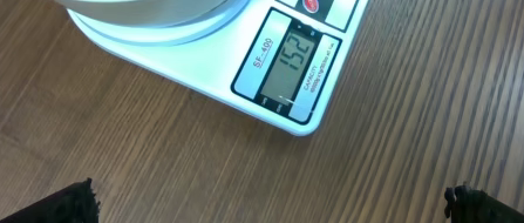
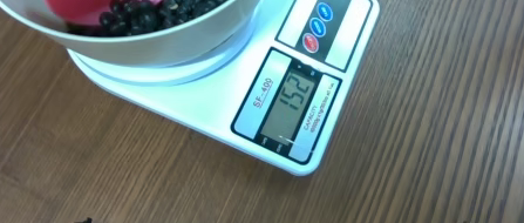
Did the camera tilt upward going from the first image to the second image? Yes
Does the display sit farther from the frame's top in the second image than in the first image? Yes
